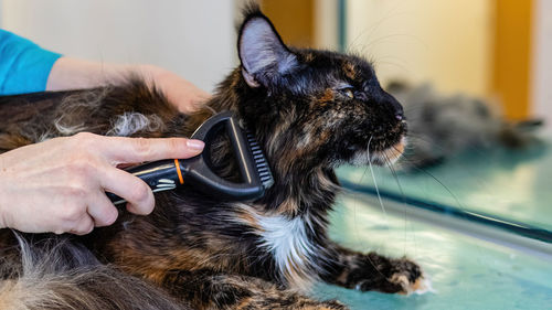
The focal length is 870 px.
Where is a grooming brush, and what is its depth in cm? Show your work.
Pixel: (204, 171)
Edge pixels: (107, 193), (264, 158)
Apparent size = sqrt((264 - 107)**2 + (193 - 158)**2) = 161 px
Actual size ~ 12.5 cm
Distance from the camera = focal length * actual size / apparent size = 870 * 12.5 / 161 = 67.5 cm
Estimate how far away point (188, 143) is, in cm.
67.2
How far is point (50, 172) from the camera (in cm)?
66.8
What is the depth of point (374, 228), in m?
0.950
